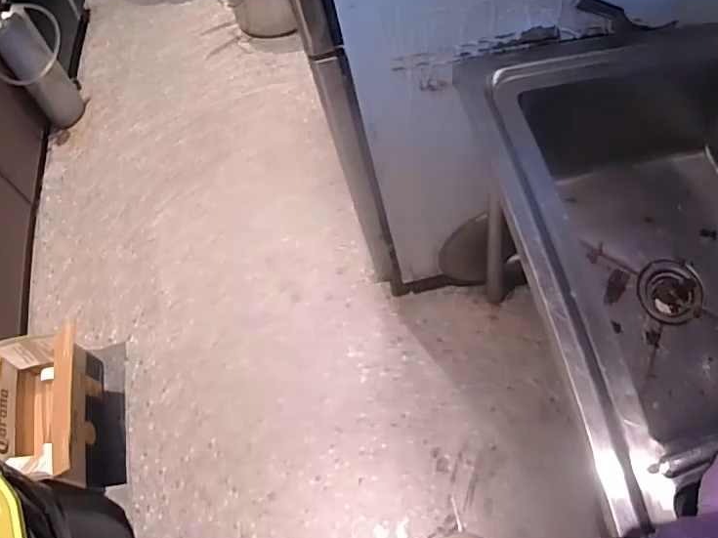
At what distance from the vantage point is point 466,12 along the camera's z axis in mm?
734

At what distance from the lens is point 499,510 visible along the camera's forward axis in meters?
1.224

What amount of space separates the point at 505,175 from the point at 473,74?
16.8 cm

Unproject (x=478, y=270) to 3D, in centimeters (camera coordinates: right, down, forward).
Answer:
(26.9, 0.2, 134.5)

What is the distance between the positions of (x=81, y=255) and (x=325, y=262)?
2.518ft

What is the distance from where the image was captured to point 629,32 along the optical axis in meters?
0.801

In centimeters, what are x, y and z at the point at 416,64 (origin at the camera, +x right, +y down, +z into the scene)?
(7.6, -28.5, 80.1)

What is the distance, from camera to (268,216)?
1.651 m

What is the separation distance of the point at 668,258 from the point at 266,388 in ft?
3.117

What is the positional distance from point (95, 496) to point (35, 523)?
387mm

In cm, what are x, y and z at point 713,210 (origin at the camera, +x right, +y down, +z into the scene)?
(60.8, -10.6, 90.9)

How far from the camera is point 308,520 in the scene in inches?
50.53

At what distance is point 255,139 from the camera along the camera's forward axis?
1775 millimetres

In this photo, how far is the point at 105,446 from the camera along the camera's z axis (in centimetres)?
136.7

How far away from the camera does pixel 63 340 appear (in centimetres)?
125.0

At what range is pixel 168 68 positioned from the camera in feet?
6.648
